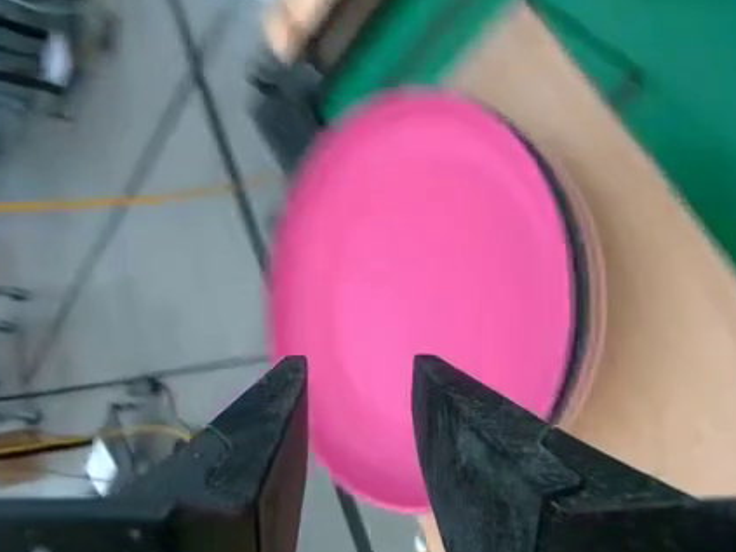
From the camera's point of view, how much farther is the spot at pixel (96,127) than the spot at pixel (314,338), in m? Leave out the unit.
2.80
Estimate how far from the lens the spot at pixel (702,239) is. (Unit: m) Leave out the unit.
0.22
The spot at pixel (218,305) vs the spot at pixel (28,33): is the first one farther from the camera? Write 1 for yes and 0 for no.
0
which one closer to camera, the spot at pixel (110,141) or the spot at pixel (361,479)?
spot at pixel (361,479)
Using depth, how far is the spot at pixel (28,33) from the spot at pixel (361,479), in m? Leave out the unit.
3.89
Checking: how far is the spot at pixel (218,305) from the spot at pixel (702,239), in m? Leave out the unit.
2.12
